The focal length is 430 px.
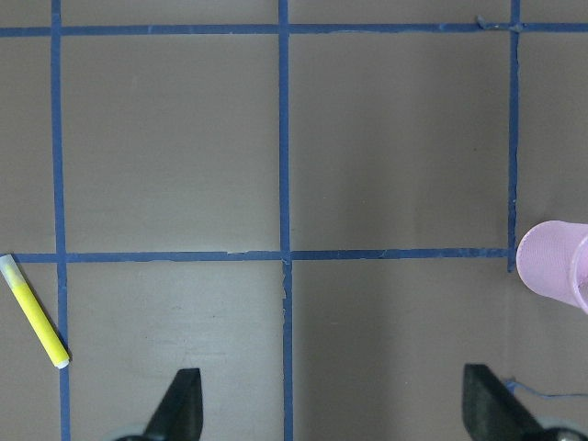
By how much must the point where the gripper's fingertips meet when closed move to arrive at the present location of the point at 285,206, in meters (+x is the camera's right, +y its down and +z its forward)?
(-0.024, -0.074, 0.294)

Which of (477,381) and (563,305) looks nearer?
(477,381)

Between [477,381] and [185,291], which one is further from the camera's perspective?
[185,291]

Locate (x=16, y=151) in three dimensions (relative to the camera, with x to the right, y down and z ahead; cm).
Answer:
(-29.8, -7.5, 45.1)

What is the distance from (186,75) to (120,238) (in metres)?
0.186

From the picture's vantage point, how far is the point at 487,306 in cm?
45.9

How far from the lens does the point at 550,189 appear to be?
0.455 m

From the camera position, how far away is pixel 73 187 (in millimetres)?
452

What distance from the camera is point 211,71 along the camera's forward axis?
0.449 meters

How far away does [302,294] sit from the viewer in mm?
457

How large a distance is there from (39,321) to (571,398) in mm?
575

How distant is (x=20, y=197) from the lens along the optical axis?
0.452 metres

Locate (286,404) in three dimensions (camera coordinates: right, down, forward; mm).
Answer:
(-11, 197, 461)

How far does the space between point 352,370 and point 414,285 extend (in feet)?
0.375

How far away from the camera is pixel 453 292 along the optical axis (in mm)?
458

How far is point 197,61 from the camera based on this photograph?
1.473 feet

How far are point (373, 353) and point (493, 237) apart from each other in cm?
17.9

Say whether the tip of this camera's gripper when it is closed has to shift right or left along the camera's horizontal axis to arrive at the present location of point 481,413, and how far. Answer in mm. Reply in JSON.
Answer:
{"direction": "right", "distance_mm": 44}

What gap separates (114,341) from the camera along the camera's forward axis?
1.500ft

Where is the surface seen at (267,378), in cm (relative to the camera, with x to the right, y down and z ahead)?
(-3.1, 16.9, 46.0)

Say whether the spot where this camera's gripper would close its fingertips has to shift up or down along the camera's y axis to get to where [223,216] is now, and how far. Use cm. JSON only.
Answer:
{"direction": "up", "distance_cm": 6.4}

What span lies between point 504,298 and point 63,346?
477mm

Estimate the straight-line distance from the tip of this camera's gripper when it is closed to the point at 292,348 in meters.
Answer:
0.309

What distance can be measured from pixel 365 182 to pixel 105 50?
308mm

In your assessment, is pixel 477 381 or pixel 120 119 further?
pixel 120 119
